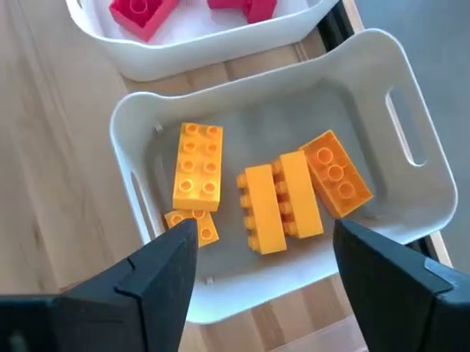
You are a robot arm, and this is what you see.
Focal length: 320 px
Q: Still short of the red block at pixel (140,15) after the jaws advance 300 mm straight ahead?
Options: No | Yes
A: No
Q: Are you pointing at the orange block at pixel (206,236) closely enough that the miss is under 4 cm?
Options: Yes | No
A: No
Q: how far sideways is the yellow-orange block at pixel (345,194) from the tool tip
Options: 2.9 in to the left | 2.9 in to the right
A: 2.9 in to the right
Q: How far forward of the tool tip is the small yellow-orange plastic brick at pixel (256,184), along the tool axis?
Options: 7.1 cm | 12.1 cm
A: 12.1 cm
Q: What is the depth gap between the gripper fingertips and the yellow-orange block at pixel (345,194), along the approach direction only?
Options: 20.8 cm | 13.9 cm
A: 13.9 cm
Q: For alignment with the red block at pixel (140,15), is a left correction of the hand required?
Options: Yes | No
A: Yes
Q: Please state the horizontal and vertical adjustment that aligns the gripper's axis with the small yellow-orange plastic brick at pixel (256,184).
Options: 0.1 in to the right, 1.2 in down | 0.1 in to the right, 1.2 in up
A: 0.1 in to the right, 1.2 in down
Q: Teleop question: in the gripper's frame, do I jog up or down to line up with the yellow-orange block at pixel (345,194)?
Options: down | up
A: down
